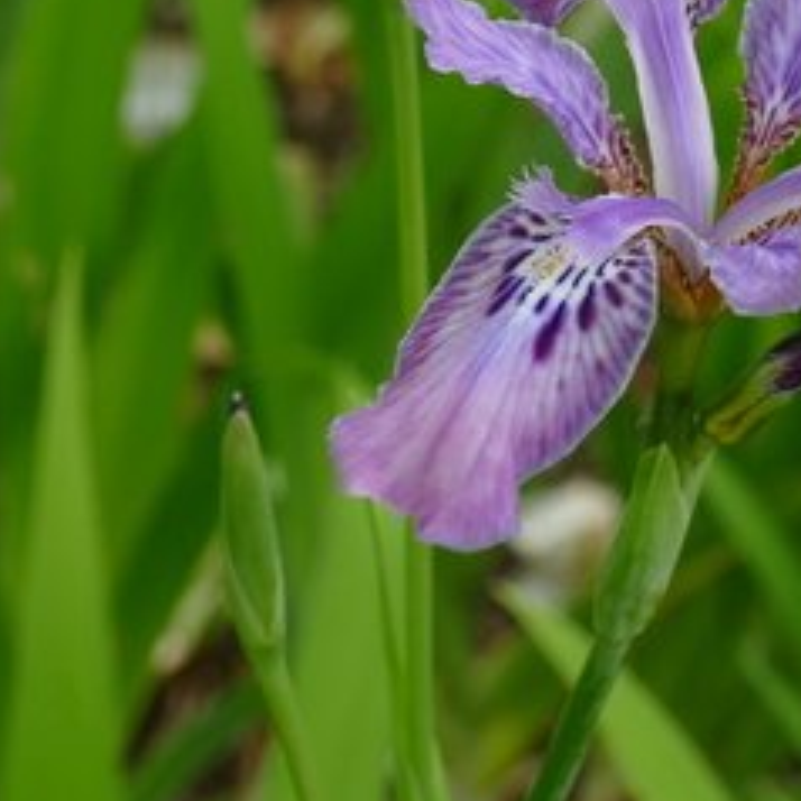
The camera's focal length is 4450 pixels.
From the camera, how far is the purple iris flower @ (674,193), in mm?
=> 448 mm
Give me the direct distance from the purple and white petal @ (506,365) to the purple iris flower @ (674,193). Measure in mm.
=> 46 mm
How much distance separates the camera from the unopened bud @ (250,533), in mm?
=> 436 mm
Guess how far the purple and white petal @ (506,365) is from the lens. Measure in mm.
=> 408 mm
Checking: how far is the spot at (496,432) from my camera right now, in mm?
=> 402 mm
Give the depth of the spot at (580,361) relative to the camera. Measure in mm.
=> 412 mm
